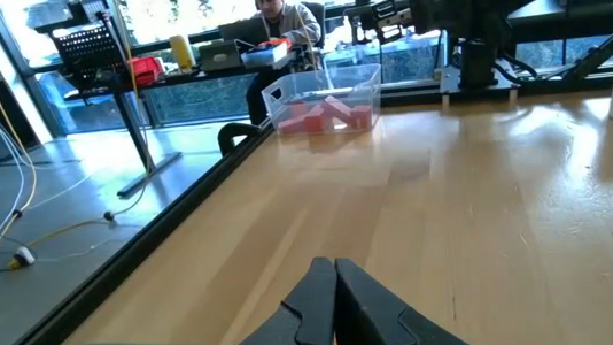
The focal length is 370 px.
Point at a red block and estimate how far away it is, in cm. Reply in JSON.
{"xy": [333, 105], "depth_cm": 62.9}
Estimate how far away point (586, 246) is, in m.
0.297
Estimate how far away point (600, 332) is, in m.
0.232
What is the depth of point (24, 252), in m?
2.211
